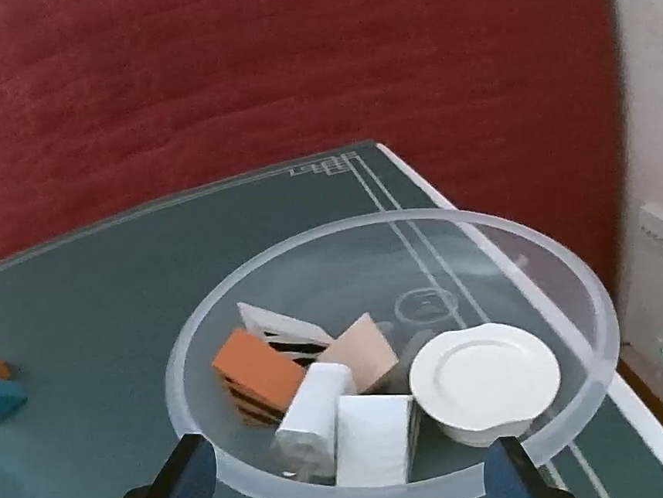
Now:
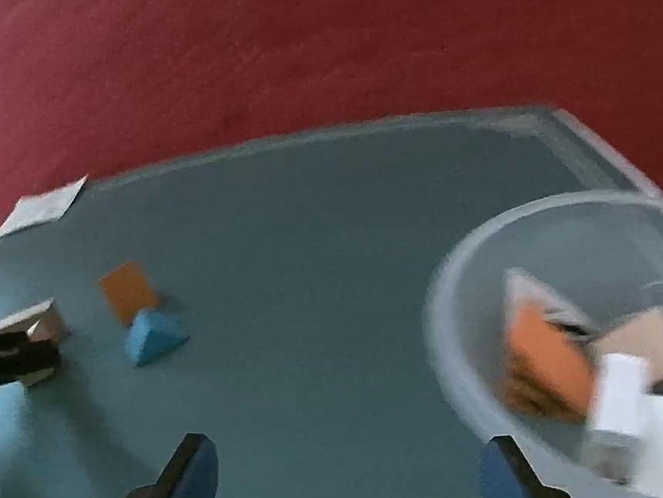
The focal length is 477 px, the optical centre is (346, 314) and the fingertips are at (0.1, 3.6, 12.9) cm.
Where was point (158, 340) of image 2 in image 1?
[3, 403]
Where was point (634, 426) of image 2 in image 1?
[318, 426]
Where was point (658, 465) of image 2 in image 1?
[355, 459]
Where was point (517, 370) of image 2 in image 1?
[237, 391]
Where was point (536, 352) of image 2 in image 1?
[240, 372]
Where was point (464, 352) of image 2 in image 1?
[193, 380]
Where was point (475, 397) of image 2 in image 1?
[184, 416]
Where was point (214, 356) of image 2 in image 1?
[49, 411]
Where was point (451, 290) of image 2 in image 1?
[195, 327]
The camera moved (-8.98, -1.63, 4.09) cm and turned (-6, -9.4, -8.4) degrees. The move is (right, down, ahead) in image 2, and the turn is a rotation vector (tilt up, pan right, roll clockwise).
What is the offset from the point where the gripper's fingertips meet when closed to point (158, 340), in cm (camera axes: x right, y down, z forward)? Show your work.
Match in image 1: (3, 403)
Lens distortion: too large to triangulate
Depth ≈ 27.1 cm
Right of the camera ≈ -11.3 cm
Down from the camera ≈ 1.6 cm
Offset = (right, down, depth) - fingertips = (-11.3, 1.6, 27.1) - (0.1, 3.6, 12.9) = (-11.4, -2.0, 14.2) cm
Would closing now pinch that exact spot? no
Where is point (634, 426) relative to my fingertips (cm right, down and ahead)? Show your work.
Match in image 1: (318, 426)
Lens distortion: too large to triangulate
Depth ≈ 14.6 cm
Right of the camera ≈ 10.4 cm
Down from the camera ≈ 4.0 cm
Offset = (right, down, depth) - fingertips = (10.4, 4.0, 14.6) - (0.1, 3.6, 12.9) = (10.3, 0.4, 1.7) cm
Would closing now pinch that exact spot? no
